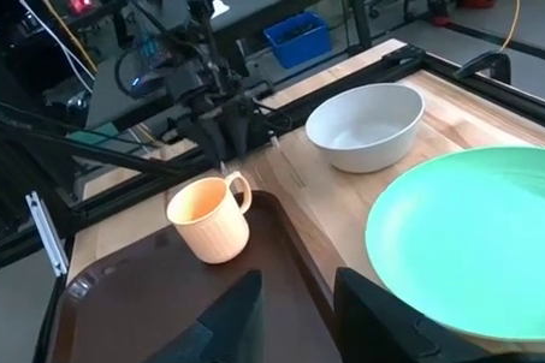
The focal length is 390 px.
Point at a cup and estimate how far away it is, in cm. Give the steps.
Position in the image: (208, 228)
Endpoints: (193, 181), (243, 247)
Span in pixels = sqrt((243 - 193)^2 + (247 - 181)^2) = 83 px
Actual span ≈ 11.3 cm
Depth = focal length * actual span / span in pixels = 390 * 11.3 / 83 = 53.1 cm
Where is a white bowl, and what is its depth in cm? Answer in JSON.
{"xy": [363, 122], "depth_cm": 63.9}
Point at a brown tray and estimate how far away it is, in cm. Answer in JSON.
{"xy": [147, 289], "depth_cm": 55.1}
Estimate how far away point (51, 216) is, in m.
0.719
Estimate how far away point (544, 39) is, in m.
2.381
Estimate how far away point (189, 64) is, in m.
0.479
